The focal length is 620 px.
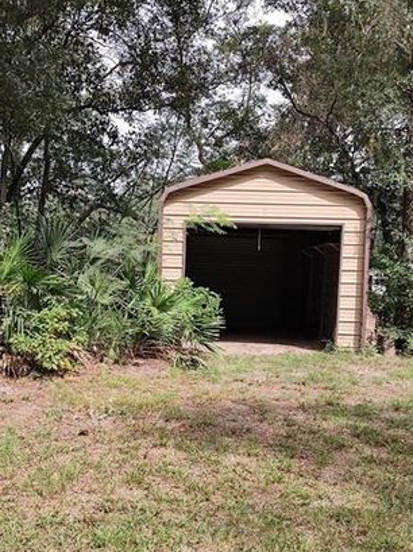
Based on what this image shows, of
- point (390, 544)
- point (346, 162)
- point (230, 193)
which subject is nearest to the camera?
point (390, 544)

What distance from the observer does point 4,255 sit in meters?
6.60

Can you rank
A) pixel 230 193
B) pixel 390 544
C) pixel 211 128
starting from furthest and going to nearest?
pixel 211 128 > pixel 230 193 > pixel 390 544

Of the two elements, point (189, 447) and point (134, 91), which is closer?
point (189, 447)

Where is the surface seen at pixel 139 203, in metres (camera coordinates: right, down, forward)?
(-1.55, -1.66, 14.39)

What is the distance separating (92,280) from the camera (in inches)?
295

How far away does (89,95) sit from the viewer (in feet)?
41.7

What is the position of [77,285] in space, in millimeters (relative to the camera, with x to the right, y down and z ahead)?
(-1535, 121, 7318)

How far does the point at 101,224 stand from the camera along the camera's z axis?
427 inches

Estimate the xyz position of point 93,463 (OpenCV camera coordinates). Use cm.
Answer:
(-73, 122, 391)

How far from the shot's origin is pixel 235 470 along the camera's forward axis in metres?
3.93

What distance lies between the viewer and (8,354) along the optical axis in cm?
649

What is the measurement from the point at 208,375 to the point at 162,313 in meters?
1.09

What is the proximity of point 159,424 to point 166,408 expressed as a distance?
1.68 ft

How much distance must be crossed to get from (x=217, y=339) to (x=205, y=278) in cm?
304

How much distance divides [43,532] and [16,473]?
844 millimetres

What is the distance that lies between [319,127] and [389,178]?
3924mm

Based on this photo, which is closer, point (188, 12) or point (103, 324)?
point (103, 324)

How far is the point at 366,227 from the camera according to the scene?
29.6 feet

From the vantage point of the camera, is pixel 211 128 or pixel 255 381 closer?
pixel 255 381

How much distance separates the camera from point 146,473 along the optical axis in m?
3.78

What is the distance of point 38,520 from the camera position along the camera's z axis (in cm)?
305

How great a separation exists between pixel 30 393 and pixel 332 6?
344 inches
